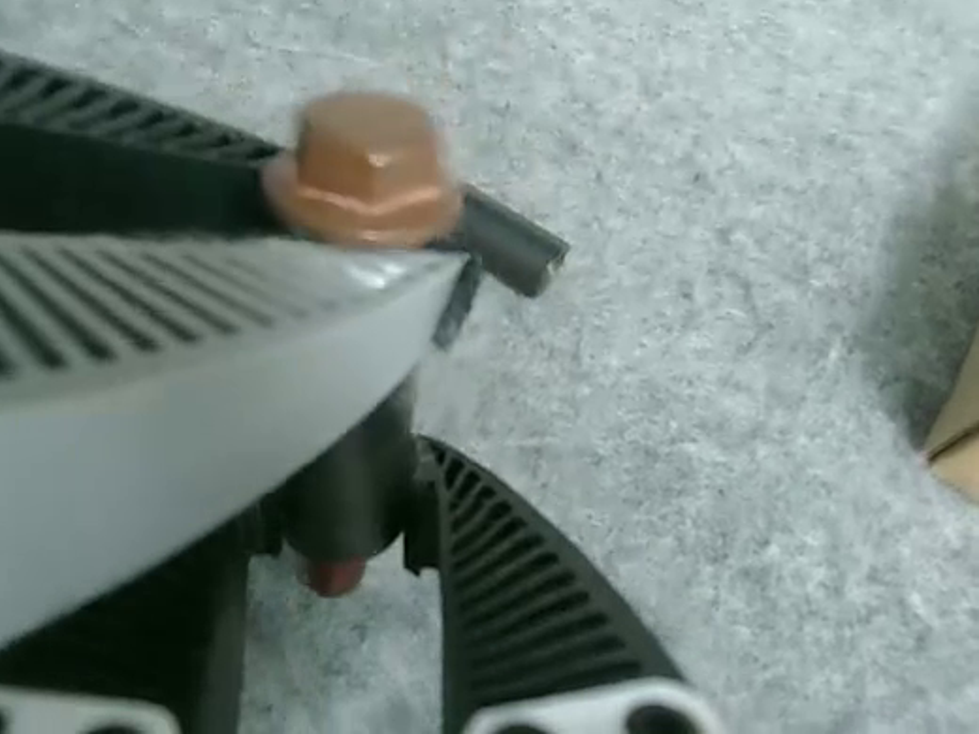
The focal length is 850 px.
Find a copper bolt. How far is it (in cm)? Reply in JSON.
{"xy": [366, 179], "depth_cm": 7.9}
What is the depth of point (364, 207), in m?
0.080
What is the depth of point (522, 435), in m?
0.208
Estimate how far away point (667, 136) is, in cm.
27.9
